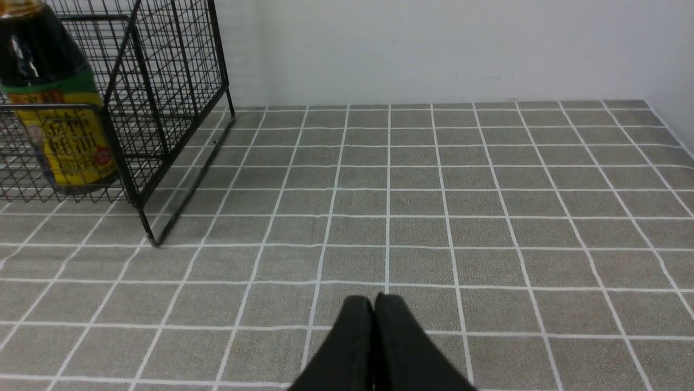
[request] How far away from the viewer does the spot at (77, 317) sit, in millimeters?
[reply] 336
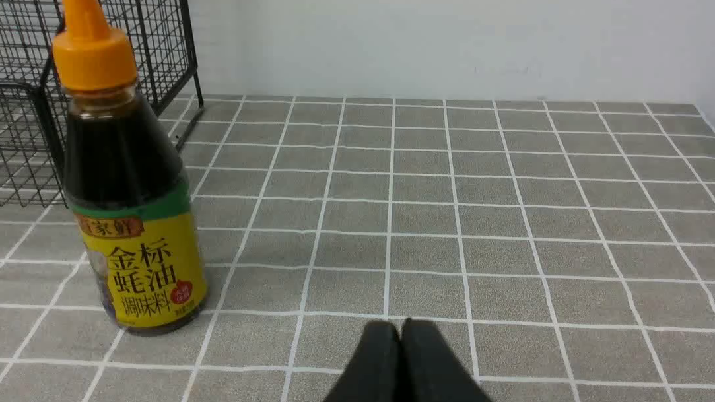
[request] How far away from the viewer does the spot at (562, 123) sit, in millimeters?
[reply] 541
